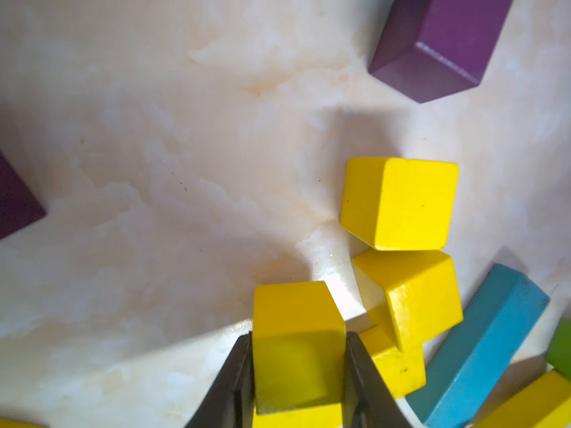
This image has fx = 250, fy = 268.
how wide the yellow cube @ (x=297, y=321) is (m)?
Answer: 0.03 metres
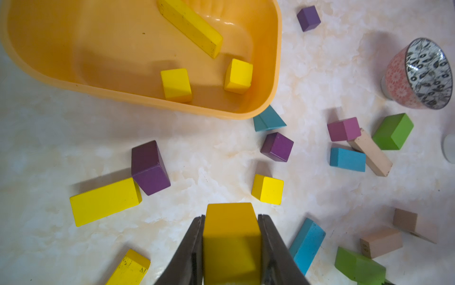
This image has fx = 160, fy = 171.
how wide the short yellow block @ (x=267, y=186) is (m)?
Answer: 0.04 metres
